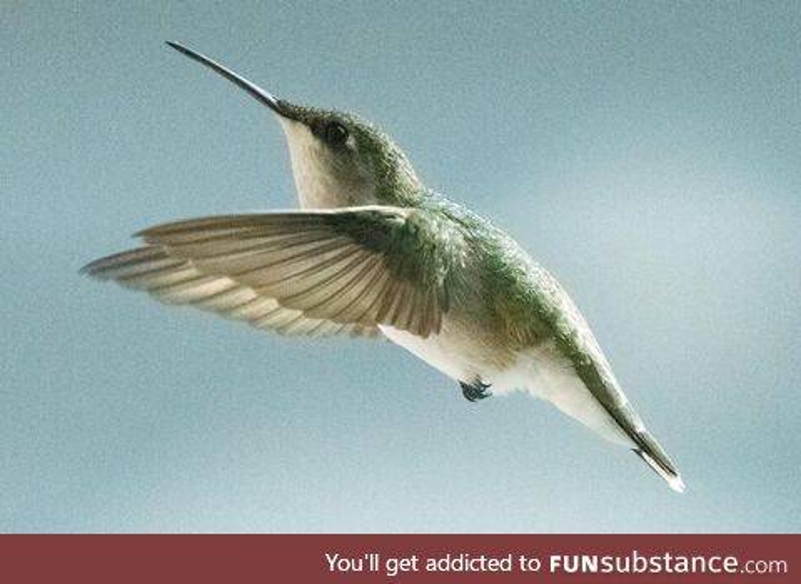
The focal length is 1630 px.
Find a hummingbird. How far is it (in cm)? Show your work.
Location: (389, 272)
Endpoints: (139, 232), (680, 478)
Apparent span = sqrt((680 - 139)**2 + (478 - 232)**2) = 594 px
Real span ~ 7.8 cm
Depth = focal length * real span / apparent span = 1630 * 7.8 / 594 = 21.4 cm
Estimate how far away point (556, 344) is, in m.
0.238
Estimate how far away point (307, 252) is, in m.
0.192
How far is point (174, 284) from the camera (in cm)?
18.5
